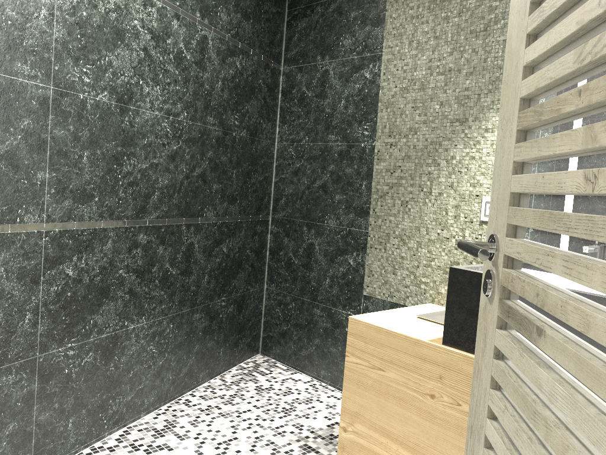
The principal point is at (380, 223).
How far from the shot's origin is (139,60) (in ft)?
8.23

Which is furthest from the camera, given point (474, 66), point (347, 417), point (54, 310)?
point (474, 66)

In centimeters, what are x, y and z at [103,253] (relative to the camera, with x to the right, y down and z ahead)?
(-129, 14, 241)

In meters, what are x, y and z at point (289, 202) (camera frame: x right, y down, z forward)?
(-0.67, -0.15, 3.80)

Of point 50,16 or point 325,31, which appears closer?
point 50,16

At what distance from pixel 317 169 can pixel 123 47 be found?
148cm

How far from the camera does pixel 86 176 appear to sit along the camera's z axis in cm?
228

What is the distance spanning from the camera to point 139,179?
259 cm

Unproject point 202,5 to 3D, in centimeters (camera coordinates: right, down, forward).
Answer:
(-100, -123, 292)

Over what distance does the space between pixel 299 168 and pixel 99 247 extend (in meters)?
1.61

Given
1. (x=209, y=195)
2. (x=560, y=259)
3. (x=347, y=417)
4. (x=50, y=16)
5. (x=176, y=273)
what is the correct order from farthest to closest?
(x=209, y=195) > (x=176, y=273) > (x=347, y=417) > (x=50, y=16) > (x=560, y=259)

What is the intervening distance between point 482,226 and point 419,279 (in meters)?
0.52

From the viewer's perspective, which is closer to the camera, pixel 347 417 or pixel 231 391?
pixel 347 417

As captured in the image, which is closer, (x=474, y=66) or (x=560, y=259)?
(x=560, y=259)

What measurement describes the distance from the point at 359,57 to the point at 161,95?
1.27 metres

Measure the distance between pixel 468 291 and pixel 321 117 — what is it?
199 centimetres

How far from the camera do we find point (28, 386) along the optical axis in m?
2.11

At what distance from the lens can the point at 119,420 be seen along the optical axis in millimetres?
2629

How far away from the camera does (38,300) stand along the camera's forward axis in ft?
6.93

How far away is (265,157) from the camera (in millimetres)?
3792

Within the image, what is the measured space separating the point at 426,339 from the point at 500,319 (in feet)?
3.63

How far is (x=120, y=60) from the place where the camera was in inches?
94.2

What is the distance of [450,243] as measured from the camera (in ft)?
9.32
